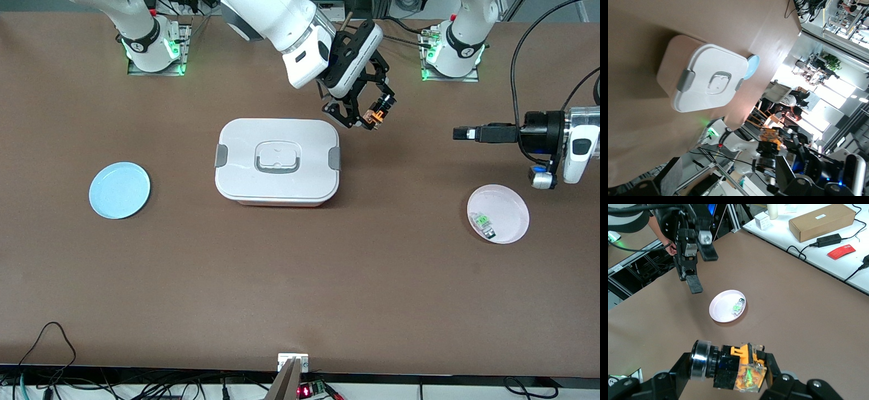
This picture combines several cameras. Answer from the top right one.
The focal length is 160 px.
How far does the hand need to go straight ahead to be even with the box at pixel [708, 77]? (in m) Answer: I'd say 0.350 m.
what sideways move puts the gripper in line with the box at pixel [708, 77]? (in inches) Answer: 3.6 in to the left, approximately.
